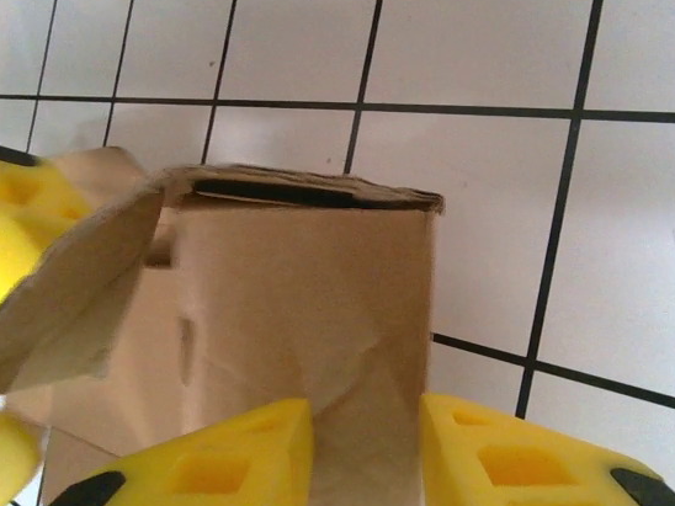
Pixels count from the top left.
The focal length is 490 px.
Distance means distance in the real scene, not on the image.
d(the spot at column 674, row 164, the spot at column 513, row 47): 7.9 cm
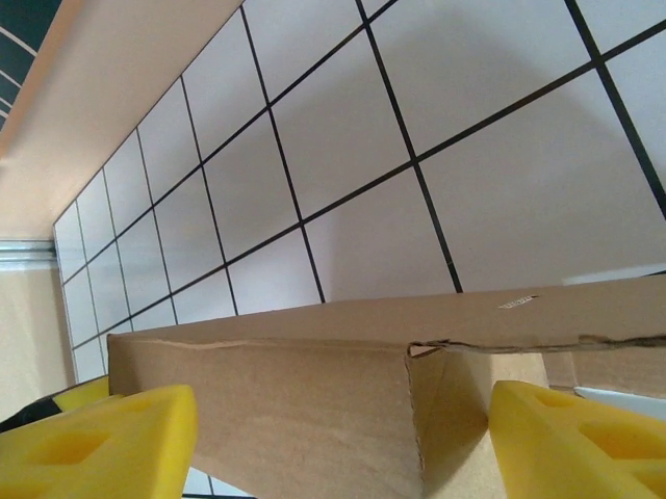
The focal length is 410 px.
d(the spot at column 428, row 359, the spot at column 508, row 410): 2.0 cm
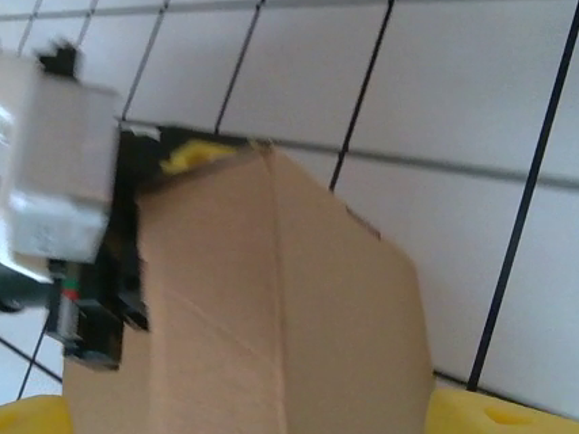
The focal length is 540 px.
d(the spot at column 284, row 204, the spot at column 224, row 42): 26.5 cm
